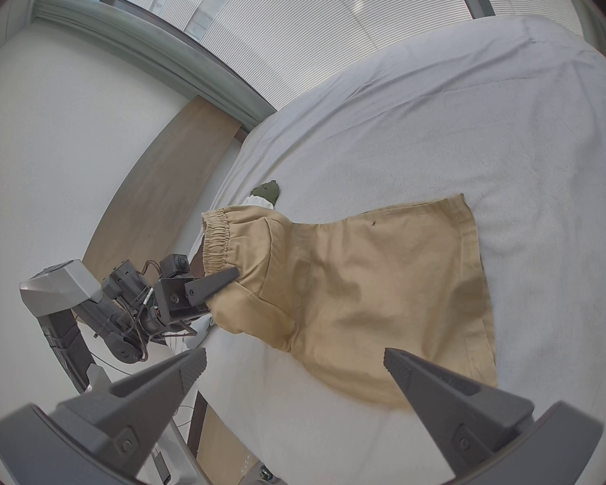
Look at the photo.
Please tell me the depth of point x=316, y=282 as seen from the camera. Tell me briefly.
Roughly 29.6 cm.
Please tell me the depth of point x=407, y=134 as seen from the camera. Tell me briefly.
Roughly 32.4 cm.
Please tell me the depth of point x=308, y=145 as seen from the camera. Tell me briefly.
Roughly 56.3 cm.
Please tell me the depth of point x=385, y=186 as seen from the camera. Tell me briefly.
Roughly 31.1 cm.
Please tell me the depth of point x=344, y=330 as seen from the camera. Tell me briefly.
Roughly 23.1 cm.
Please tell me the depth of point x=313, y=336 as seen from the camera. Tell me briefly.
Roughly 25.1 cm.
